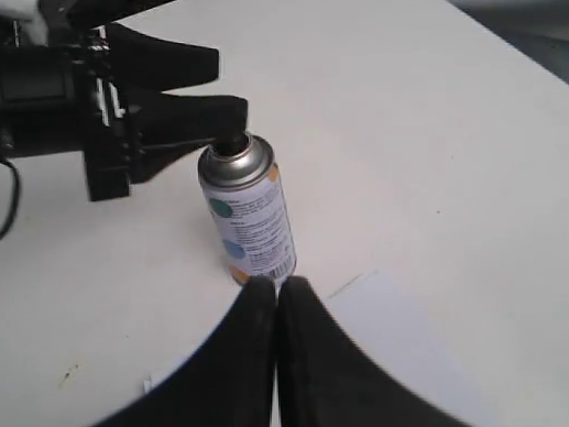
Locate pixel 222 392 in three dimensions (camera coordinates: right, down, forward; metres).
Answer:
(-0.008, 0.023, 0.071)

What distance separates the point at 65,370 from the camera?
44.8 centimetres

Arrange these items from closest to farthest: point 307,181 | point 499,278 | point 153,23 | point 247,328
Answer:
point 247,328 < point 499,278 < point 307,181 < point 153,23

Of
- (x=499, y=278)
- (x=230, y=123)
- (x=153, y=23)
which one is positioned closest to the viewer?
(x=230, y=123)

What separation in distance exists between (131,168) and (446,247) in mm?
281

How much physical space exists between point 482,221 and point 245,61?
0.373 meters

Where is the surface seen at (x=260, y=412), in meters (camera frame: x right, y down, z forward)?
(-0.003, 0.024, 0.067)

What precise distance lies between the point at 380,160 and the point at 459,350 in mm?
210

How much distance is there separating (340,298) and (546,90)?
32.9cm

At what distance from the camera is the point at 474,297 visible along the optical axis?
1.438ft

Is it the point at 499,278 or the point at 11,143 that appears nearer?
the point at 11,143

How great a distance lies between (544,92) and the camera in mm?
578

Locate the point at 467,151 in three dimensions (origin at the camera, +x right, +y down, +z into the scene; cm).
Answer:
(18.0, -6.2, 54.1)

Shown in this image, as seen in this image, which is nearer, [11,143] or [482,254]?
[11,143]

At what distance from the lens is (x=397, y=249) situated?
1.566ft

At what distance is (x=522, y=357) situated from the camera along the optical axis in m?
0.404

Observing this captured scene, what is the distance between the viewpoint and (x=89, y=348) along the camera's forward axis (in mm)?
458

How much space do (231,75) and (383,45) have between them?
0.194 meters

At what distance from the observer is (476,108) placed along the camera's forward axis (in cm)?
57.8

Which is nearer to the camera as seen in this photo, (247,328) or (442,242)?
(247,328)

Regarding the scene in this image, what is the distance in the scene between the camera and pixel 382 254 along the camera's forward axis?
0.476 meters

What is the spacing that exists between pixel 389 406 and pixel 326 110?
0.564 m

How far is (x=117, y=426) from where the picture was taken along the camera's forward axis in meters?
0.061
